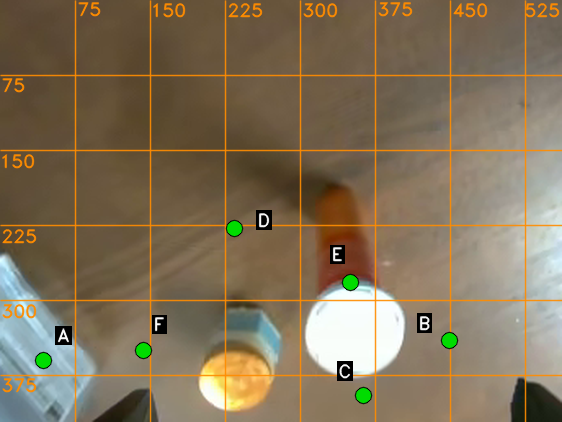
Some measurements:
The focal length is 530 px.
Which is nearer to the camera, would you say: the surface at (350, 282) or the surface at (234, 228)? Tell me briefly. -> The surface at (350, 282) is nearer the lens.
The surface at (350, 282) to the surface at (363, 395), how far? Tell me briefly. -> Close to 8 inches.
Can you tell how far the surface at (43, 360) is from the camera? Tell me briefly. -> About 12 inches from the camera.
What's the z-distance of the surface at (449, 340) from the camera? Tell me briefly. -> 13 inches from the camera.
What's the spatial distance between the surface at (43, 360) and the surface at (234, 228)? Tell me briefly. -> Best guess: 5 inches.
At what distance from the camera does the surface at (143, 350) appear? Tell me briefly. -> It's about 14 inches away.
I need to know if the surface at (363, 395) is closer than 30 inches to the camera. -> yes
